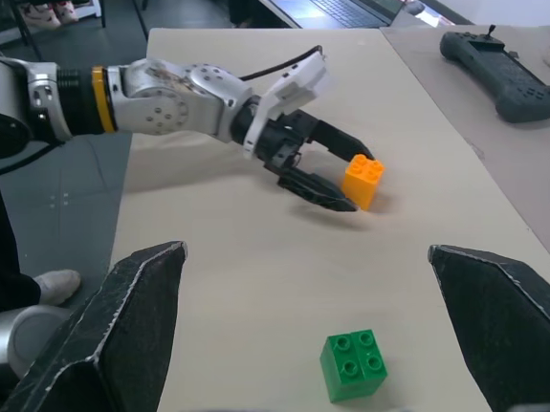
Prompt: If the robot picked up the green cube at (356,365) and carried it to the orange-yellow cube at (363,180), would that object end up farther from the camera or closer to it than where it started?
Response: farther

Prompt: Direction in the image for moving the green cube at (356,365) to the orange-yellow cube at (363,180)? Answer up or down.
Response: up

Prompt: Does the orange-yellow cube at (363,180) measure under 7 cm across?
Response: Yes.

